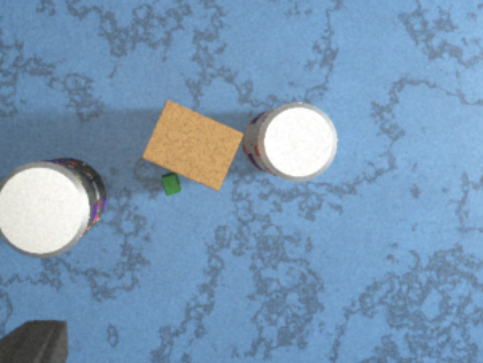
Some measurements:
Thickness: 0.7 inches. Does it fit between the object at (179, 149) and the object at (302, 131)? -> no
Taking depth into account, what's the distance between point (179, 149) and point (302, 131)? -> approx. 3.3 inches
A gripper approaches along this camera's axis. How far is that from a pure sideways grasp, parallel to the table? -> approx. 84°
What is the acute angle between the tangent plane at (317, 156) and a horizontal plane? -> approx. 0°
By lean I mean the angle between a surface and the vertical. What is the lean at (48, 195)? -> approx. 90°
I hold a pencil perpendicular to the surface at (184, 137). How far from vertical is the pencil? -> approx. 0°
